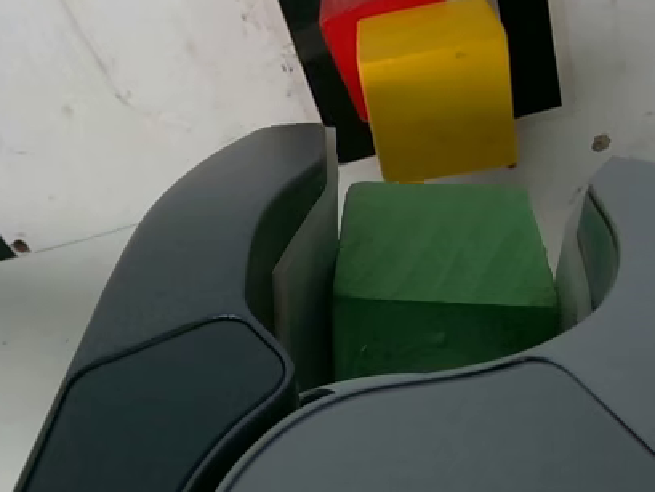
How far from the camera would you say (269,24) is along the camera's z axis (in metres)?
0.237

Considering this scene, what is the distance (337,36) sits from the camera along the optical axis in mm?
201

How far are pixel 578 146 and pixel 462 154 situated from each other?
0.109 meters

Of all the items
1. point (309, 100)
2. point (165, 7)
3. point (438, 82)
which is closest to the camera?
point (438, 82)

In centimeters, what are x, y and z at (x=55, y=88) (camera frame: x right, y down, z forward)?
(-11.4, -6.6, 25.6)

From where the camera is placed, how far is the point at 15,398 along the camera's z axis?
38.1cm

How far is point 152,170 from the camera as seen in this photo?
0.279m

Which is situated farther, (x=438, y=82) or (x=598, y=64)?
(x=598, y=64)

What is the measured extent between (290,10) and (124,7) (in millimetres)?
64

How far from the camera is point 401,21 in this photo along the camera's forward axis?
0.184 meters

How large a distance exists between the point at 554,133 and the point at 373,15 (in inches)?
4.22

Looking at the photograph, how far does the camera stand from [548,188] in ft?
0.912

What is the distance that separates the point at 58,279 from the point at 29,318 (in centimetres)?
3.6

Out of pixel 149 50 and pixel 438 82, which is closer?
pixel 438 82

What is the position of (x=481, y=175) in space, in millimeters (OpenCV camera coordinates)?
(68, -31, 275)

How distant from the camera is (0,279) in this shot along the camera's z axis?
0.322 meters

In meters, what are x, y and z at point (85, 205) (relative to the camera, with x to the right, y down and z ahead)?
(-0.114, -0.019, 0.292)

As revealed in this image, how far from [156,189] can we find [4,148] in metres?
0.069

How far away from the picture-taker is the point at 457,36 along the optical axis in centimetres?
16.7

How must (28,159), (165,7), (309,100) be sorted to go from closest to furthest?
(165,7) → (309,100) → (28,159)

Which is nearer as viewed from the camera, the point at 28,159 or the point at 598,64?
the point at 598,64

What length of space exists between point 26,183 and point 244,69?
0.120 m

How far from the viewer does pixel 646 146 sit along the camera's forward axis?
264 mm
